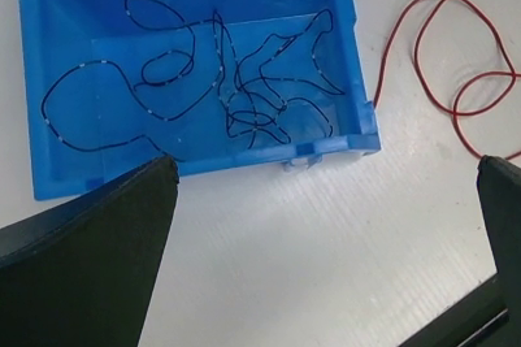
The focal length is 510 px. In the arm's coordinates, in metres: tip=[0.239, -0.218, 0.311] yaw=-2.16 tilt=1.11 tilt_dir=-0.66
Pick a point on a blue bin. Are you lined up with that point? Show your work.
Blue bin: at (238, 83)
Where the gripper would land if lowered vertically: (280, 201)
Offset right in the picture ~ -0.040 m
Offset up in the picture ~ 0.101 m
Picture right, in the arm's axes = (cos(yaw), sin(yaw)) = (cos(-2.16), sin(-2.16)) = (-0.556, -0.831)
Picture up, in the arm's axes = (-sin(yaw), cos(yaw)) = (0.831, -0.556)
Move = offset right * picture right + offset up * picture up = -0.040 * (-0.556, -0.831) + 0.101 * (0.831, -0.556) = (0.106, -0.023) m
Goal = tip + move = (0.239, -0.218) + (0.106, -0.023) = (0.345, -0.241) m
Length of the move = sqrt(0.106**2 + (-0.023)**2) = 0.108 m
Lined up (within 0.02 m)? 0.108 >= 0.02, so no
